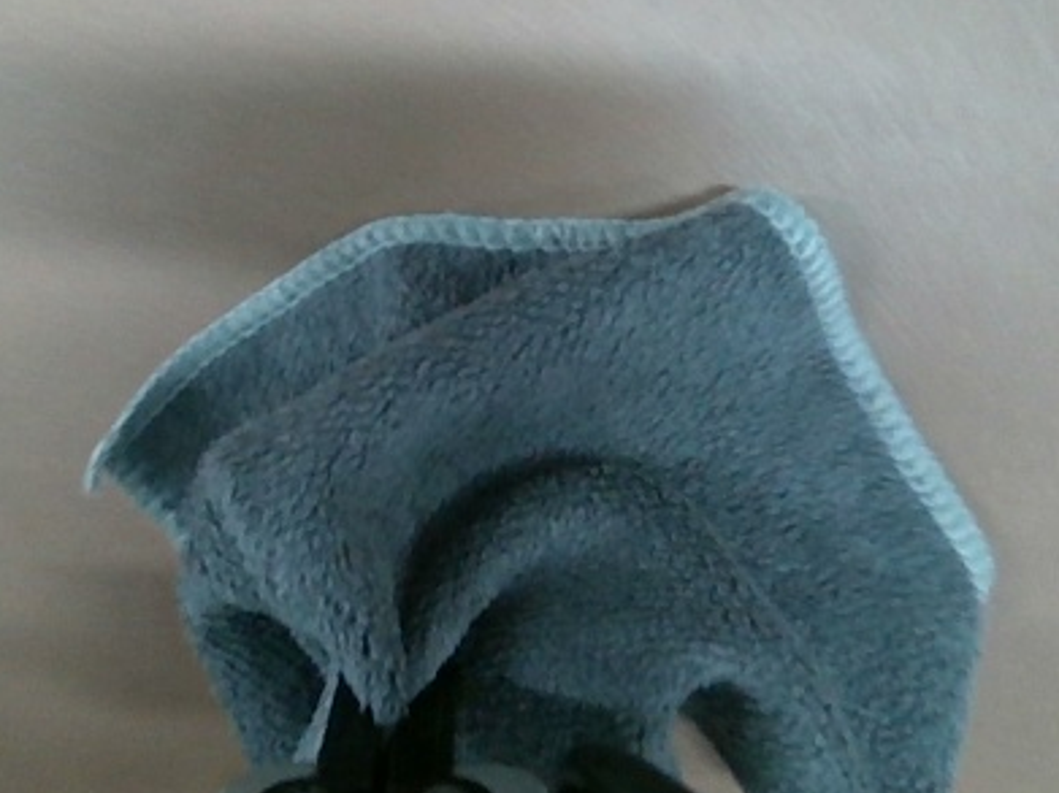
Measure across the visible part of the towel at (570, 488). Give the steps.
True size: about 14.6 cm
Endpoints: (134, 400), (991, 574)
Size in pixels = sqrt((991 - 134)^2 + (574 - 400)^2) = 874 px
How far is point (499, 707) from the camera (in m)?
0.154
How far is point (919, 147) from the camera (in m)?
0.166
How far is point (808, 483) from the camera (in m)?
0.168
